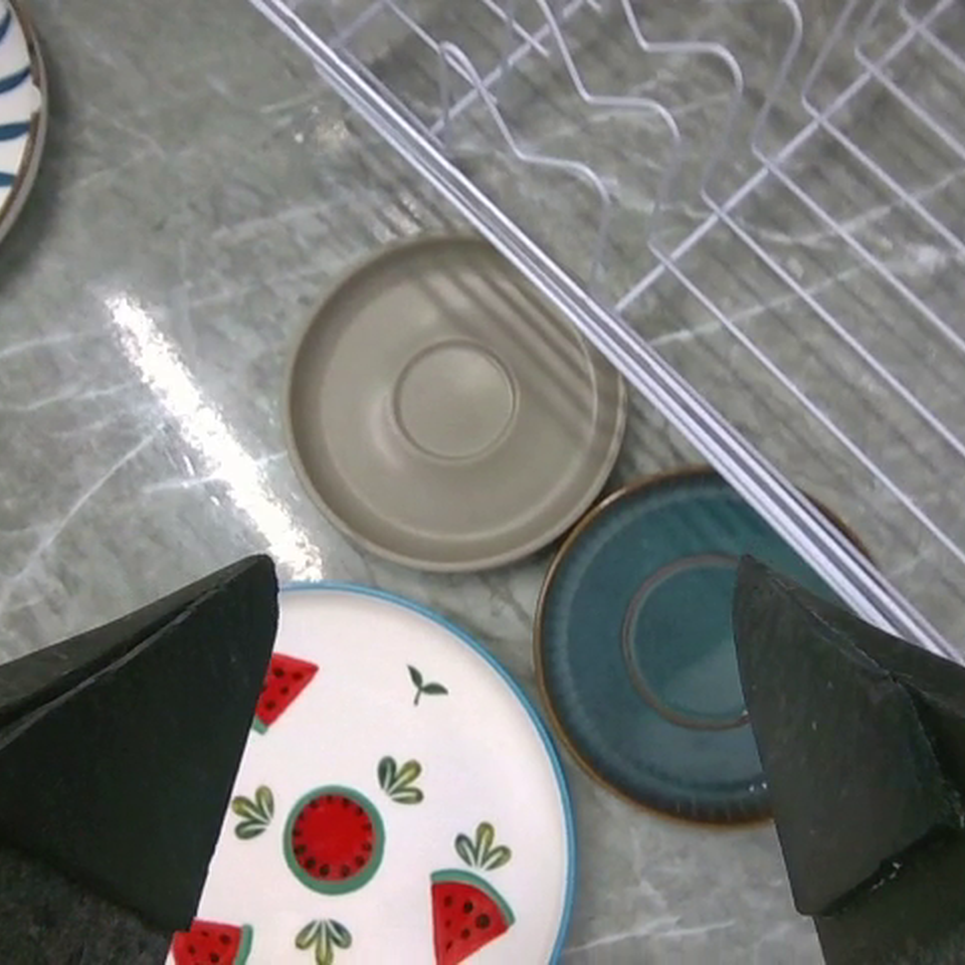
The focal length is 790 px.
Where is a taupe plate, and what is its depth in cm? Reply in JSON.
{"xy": [457, 417], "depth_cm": 33.6}
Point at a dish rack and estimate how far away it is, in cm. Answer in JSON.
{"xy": [849, 230], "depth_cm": 34.1}
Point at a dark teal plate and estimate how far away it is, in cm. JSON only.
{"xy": [636, 644], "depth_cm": 32.1}
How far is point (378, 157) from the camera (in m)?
0.357
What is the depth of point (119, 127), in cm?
36.6
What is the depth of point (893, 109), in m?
0.346
